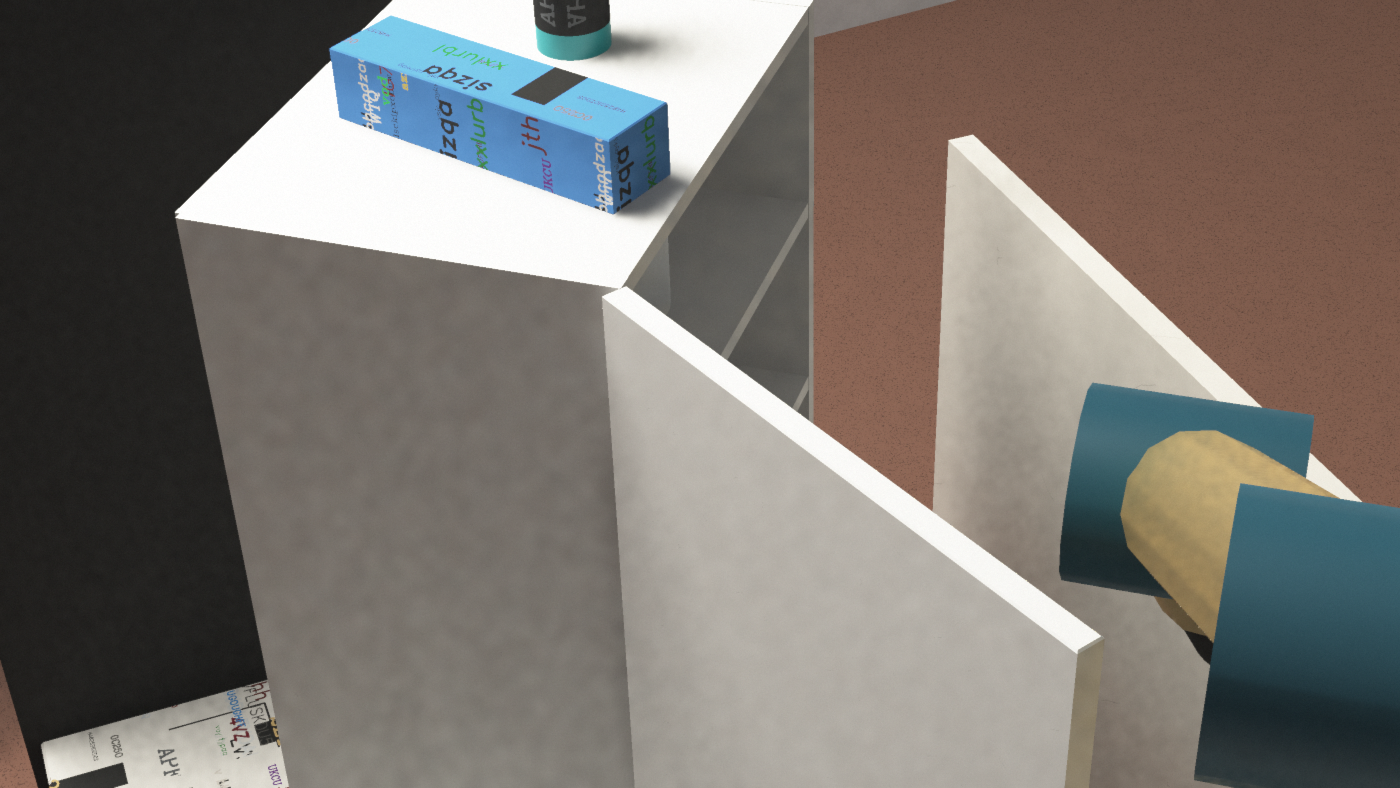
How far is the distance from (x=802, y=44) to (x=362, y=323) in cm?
34.2

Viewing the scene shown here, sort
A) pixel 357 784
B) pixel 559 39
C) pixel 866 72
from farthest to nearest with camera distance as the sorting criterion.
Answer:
pixel 866 72, pixel 357 784, pixel 559 39

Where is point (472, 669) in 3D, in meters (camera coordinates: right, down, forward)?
(-0.126, 0.152, 1.183)

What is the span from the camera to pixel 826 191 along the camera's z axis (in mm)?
3322

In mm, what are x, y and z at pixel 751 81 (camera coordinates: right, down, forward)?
(28, -170, 1167)

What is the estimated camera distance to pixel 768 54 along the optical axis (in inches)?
46.96

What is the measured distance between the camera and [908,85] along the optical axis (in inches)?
141.76

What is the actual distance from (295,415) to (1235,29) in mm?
2929

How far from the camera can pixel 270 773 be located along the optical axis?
58.76 inches

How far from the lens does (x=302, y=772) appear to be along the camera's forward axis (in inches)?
50.59

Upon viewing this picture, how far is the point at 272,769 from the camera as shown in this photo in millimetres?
1495

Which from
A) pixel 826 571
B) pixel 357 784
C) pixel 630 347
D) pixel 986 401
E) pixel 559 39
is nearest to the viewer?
pixel 826 571

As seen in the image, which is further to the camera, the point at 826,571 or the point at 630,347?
the point at 630,347

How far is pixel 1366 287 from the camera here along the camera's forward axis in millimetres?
3057

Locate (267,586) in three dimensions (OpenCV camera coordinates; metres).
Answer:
(-0.242, 0.108, 1.200)

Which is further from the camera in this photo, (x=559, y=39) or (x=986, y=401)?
(x=986, y=401)

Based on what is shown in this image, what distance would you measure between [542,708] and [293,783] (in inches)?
7.99

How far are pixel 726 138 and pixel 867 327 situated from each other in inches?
74.74

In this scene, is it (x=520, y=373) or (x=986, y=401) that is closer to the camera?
(x=520, y=373)

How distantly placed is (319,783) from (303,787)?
14mm

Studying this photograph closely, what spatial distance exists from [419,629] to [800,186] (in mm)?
360

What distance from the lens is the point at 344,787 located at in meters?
1.28

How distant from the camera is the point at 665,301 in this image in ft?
3.98
